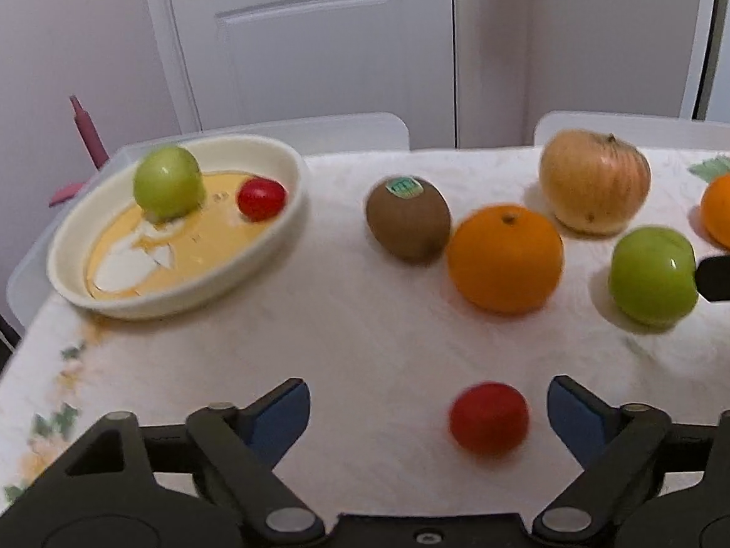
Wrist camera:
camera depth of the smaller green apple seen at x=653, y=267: 21.4 centimetres
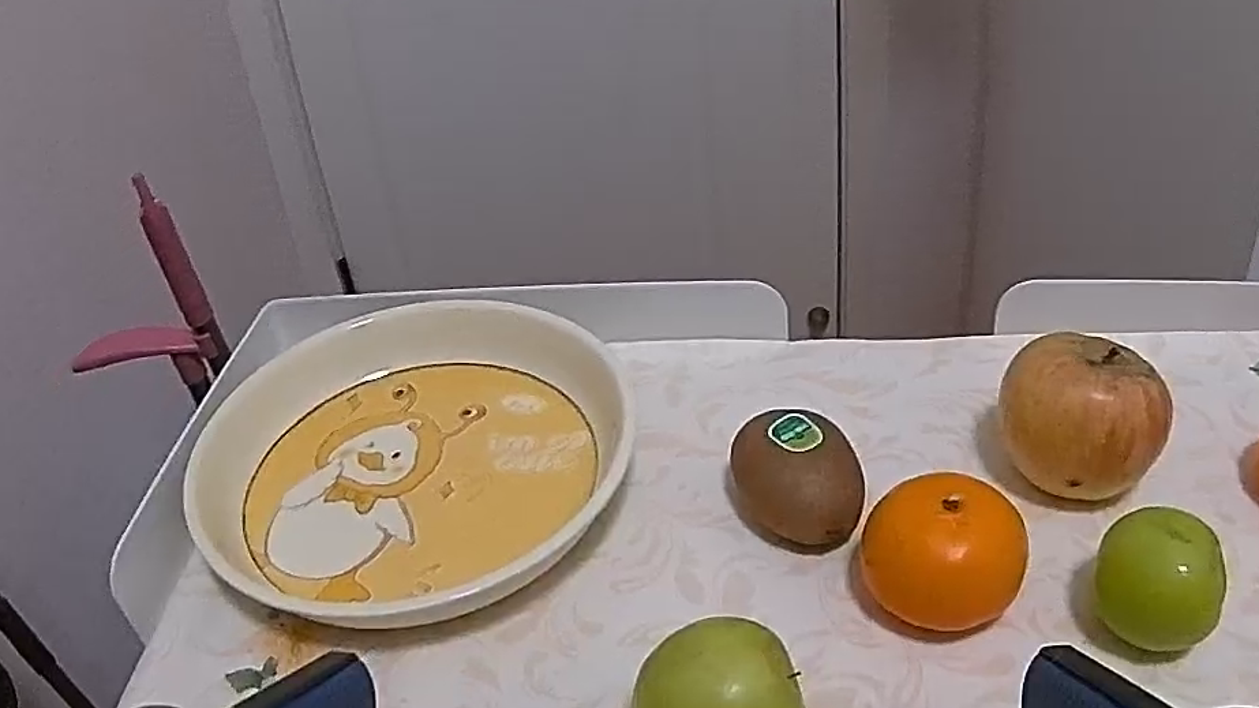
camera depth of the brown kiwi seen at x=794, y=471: 39.3 centimetres
